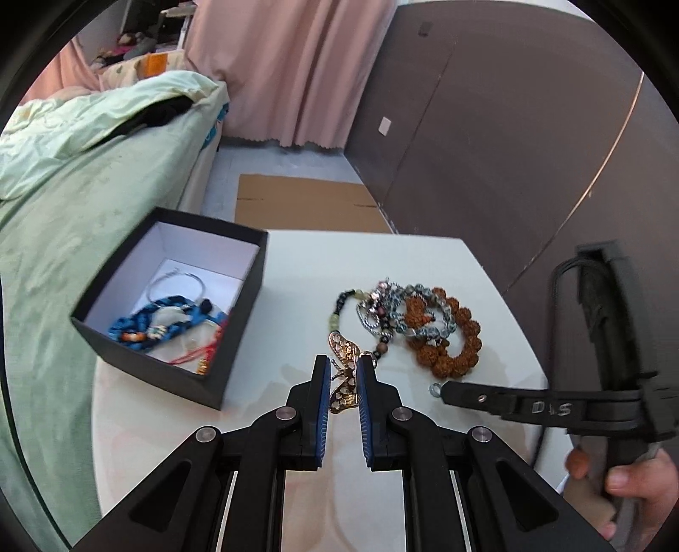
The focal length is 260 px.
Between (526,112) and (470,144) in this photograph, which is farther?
(470,144)

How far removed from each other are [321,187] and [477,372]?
3.877ft

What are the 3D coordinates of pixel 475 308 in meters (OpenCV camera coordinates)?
(0.154, 0.016, 0.272)

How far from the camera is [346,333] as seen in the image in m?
0.209

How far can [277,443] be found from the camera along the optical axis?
0.063 metres

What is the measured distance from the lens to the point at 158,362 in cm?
9.7

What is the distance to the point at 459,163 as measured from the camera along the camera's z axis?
0.725 meters

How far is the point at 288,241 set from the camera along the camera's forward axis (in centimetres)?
25.9

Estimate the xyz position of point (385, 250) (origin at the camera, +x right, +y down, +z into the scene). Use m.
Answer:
(0.050, -0.050, 0.291)

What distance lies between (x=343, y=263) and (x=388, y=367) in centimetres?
11.3

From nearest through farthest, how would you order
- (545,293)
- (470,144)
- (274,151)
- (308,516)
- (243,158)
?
(308,516) → (545,293) → (470,144) → (243,158) → (274,151)

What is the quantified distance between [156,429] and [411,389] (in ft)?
0.613

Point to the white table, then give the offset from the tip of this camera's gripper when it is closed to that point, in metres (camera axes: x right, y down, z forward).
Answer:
[297,272], offset (-0.040, -0.055, 0.106)

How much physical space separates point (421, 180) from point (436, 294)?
85.2 centimetres

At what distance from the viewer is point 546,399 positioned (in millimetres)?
88

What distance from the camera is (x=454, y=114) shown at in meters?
0.696

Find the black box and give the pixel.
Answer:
[238,340]

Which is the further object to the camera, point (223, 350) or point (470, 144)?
point (470, 144)

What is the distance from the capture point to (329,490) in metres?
0.130
